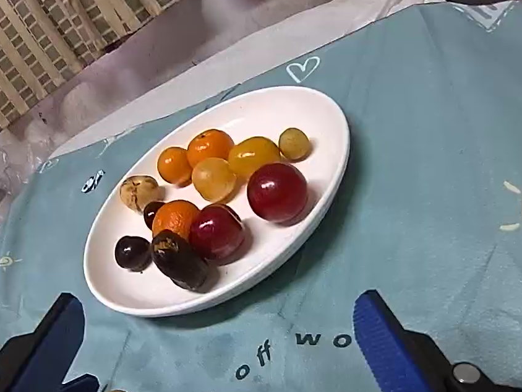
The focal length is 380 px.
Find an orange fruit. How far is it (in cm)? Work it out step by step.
Position in the image: (211, 143)
Edge pixels: (186, 151), (232, 141)
Size in the image = √((232 − 186)² + (151 − 141)²) = 47 px
Actual size ≈ 4.4 cm
Distance from the camera = focal length × actual size / size in the image = 380 × 4.4 / 47 = 35.6 cm
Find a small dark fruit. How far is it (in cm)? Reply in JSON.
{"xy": [132, 252], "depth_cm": 31.1}
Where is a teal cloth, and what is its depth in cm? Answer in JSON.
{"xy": [461, 109], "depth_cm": 21.8}
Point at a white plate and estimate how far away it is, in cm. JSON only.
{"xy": [265, 112], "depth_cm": 36.7}
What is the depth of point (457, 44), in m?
0.272
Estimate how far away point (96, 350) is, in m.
0.282
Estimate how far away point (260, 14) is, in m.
1.025
